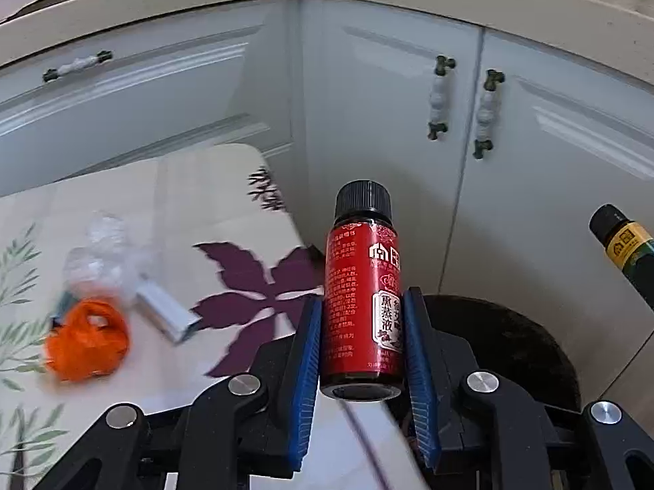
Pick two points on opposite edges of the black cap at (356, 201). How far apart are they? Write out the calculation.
Actual size ≈ 1.8 cm
Edge pixels: (336, 201), (390, 202)
Size in the image = √((390 - 336)² + (202 - 201)²) = 54 px
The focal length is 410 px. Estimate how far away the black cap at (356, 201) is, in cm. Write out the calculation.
Depth = focal length × actual size / size in the image = 410 × 1.8 / 54 = 13.7 cm
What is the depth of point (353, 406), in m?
0.19
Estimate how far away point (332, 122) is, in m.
0.77
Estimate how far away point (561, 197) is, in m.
0.45
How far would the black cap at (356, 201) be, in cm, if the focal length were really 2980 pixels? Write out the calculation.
Depth = focal length × actual size / size in the image = 2980 × 1.8 / 54 = 99.3 cm
